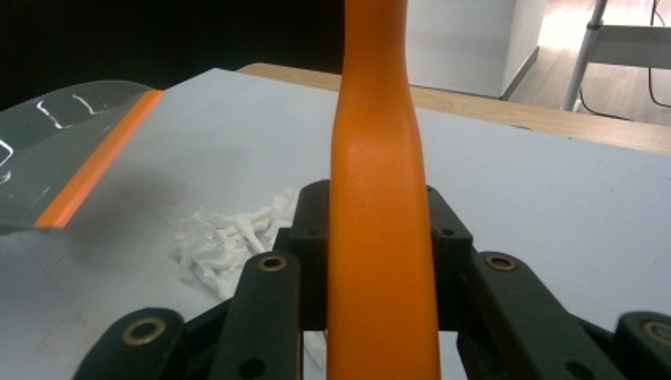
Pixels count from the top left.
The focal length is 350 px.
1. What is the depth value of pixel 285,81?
61.2 cm
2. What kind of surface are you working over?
A pale tabletop
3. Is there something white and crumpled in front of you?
Yes, there is.
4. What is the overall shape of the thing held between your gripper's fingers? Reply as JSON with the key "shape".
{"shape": "long and narrow"}
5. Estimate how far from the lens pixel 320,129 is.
42.4 cm
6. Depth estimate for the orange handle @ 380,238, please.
7.3 cm
